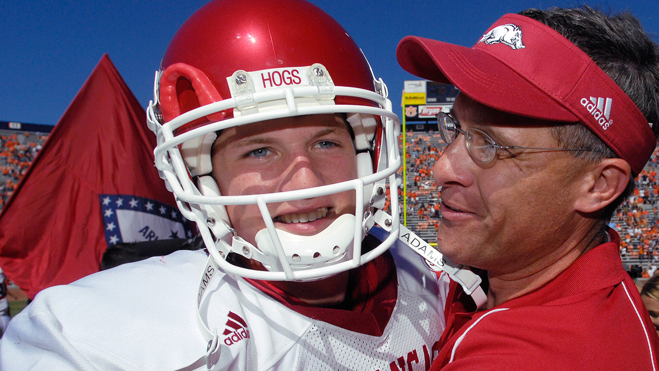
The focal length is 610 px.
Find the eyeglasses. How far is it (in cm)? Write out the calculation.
Location: (478, 139)
Edge pixels: (439, 128), (592, 149)
Span in pixels = √((592 − 439)² + (149 − 128)²) = 154 px
Actual span ≈ 15.2 cm
Depth = focal length × actual span ÷ span in pixels = 610 × 15.2 ÷ 154 = 60.2 cm
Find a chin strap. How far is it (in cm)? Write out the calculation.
Location: (446, 265)
Edge pixels: (399, 228), (487, 298)
Span in pixels = √((487 − 399)² + (298 − 228)²) = 112 px
Actual span ≈ 12.0 cm
Depth = focal length × actual span ÷ span in pixels = 610 × 12.0 ÷ 112 = 65.4 cm
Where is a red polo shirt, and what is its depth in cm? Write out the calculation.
Location: (553, 346)
Edge pixels: (431, 368), (653, 328)
Span in pixels = √((653 − 431)² + (368 − 328)²) = 226 px
Actual span ≈ 18.6 cm
Depth = focal length × actual span ÷ span in pixels = 610 × 18.6 ÷ 226 = 50.2 cm
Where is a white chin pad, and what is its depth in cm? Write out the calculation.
Location: (311, 245)
Edge pixels: (262, 251), (353, 237)
Span in pixels = √((353 − 262)² + (251 − 237)²) = 92 px
Actual span ≈ 8.3 cm
Depth = focal length × actual span ÷ span in pixels = 610 × 8.3 ÷ 92 = 55.0 cm
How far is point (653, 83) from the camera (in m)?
0.593
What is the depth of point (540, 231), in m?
0.595
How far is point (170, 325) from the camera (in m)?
0.499
